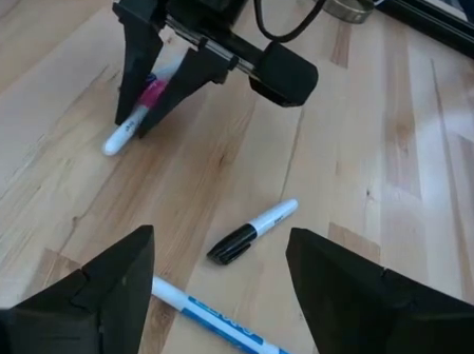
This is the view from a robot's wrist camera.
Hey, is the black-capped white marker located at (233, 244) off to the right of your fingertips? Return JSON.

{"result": true}

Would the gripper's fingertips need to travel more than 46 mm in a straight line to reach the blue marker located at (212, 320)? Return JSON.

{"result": true}

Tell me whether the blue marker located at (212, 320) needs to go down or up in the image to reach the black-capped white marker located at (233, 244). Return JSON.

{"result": "up"}

